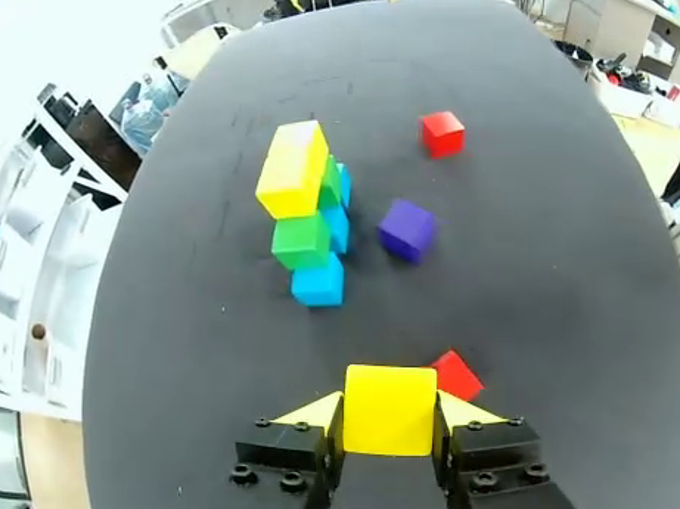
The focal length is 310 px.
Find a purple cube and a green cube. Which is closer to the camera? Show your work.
Purple cube: pixel (407, 227), depth ≈ 21.8 cm
Green cube: pixel (303, 238), depth ≈ 19.0 cm
Comparison: 19.0 < 21.8
Closer to the camera: green cube
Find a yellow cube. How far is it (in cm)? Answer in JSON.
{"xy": [388, 400], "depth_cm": 10.5}
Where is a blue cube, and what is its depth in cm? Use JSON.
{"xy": [316, 286], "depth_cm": 20.9}
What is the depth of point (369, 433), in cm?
9.9
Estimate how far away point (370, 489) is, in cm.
17.9
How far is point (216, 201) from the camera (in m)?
0.293
